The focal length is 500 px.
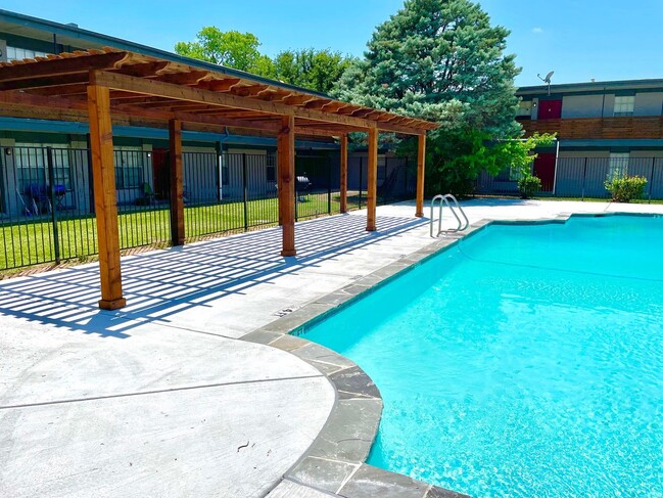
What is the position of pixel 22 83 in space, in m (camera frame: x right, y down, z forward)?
(-3.99, -2.14, 6.50)

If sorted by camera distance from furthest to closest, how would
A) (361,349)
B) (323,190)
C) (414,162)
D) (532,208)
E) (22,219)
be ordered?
1. (323,190)
2. (414,162)
3. (532,208)
4. (22,219)
5. (361,349)

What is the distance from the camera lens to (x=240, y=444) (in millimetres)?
3157

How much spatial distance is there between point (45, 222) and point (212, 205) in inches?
252

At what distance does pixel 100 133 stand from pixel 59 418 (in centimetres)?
337

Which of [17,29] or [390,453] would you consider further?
[17,29]

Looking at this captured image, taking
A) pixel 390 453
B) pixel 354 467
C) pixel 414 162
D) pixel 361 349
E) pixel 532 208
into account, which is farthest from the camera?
pixel 414 162

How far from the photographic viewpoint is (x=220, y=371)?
4.24 metres

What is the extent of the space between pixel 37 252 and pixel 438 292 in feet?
23.9

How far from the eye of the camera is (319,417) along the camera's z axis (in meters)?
3.47

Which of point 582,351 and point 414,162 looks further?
point 414,162

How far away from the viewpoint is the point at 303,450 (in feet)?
10.1

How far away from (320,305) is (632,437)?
3440mm

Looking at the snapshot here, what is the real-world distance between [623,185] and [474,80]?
8419 millimetres

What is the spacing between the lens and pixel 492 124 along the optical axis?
22033mm

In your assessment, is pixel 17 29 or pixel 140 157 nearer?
pixel 17 29

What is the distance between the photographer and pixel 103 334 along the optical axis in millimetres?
5116

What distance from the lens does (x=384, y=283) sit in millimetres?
7634

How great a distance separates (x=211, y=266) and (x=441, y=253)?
4.89 m

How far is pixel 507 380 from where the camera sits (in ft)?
16.5

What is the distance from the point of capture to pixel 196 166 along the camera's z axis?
853 inches

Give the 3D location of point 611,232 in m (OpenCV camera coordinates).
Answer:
(8.72, -0.51, 15.70)

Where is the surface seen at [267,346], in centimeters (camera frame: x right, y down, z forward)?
(-62, 93, 485)
